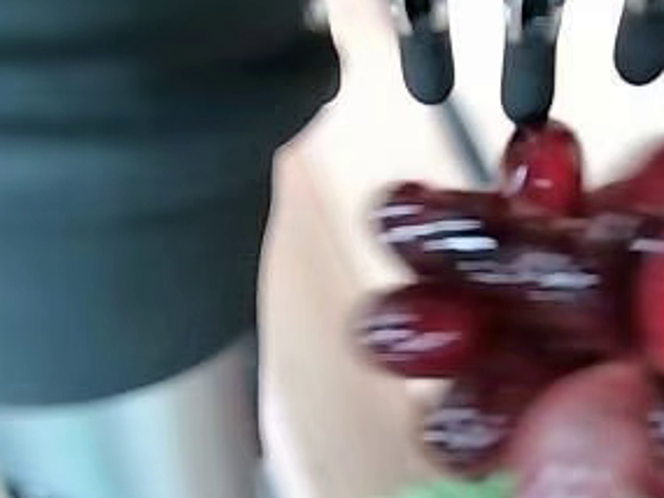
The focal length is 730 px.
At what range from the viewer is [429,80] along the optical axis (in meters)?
0.152

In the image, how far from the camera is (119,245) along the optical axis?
0.065 meters

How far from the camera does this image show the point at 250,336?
0.080 m

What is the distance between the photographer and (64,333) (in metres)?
0.070

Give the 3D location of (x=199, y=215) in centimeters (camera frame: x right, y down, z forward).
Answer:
(-1.1, -0.3, 6.6)

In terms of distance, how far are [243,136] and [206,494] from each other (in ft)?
0.145

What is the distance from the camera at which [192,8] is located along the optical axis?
2.15 inches

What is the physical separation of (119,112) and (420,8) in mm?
98

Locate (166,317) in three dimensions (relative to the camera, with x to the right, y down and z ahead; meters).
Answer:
(-0.015, 0.006, 0.071)

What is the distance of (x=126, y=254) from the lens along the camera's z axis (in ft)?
0.214

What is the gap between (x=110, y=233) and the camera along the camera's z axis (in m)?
0.064

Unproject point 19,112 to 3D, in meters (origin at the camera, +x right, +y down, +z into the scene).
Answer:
(-0.022, -0.010, 0.056)

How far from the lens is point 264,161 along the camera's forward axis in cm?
6.6

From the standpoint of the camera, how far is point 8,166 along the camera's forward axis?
0.058m

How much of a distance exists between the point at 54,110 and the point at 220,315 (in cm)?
2.6
